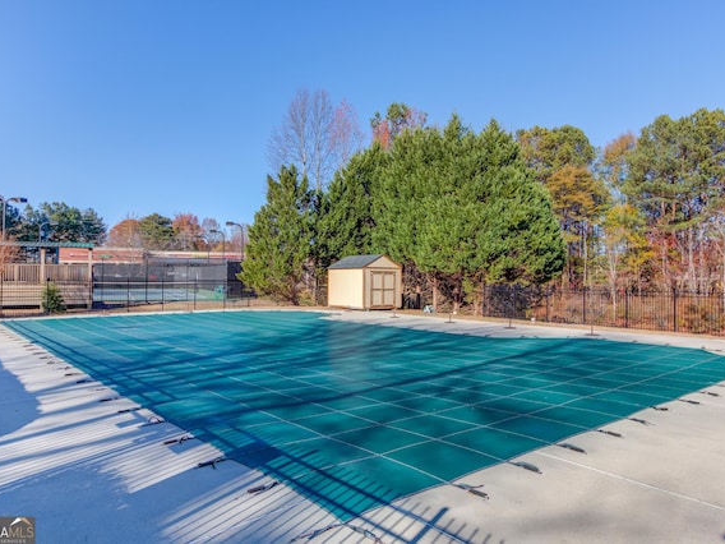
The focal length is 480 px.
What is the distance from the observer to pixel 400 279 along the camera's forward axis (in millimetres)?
23328

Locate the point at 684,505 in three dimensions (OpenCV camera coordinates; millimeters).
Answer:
(2306, 1666, 3463)

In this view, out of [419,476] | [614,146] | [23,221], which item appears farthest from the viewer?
[23,221]

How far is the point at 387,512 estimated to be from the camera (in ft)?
10.8

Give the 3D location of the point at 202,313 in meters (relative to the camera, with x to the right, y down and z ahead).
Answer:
(-6.92, 1.79, 20.91)

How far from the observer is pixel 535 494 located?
3.61 metres

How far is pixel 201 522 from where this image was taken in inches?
124

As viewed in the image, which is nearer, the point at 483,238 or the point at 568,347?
the point at 568,347

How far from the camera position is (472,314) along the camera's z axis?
21125 millimetres

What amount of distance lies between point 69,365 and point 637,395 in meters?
9.55

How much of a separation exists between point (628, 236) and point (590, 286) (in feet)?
16.4

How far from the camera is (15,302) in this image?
68.3 ft

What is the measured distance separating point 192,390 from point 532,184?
17287mm

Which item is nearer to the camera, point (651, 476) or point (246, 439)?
point (651, 476)

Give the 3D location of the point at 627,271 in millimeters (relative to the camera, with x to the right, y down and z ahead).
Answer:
(14749, -38, 26951)

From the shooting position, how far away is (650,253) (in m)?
27.1

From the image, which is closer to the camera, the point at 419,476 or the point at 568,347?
the point at 419,476

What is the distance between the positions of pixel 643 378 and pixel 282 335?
9.02 meters

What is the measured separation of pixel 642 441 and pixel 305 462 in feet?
11.2

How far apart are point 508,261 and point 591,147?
75.6ft

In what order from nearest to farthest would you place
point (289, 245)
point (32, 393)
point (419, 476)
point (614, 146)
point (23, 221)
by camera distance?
point (419, 476) → point (32, 393) → point (289, 245) → point (614, 146) → point (23, 221)

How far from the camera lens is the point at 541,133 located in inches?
1418

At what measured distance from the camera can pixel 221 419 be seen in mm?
5563
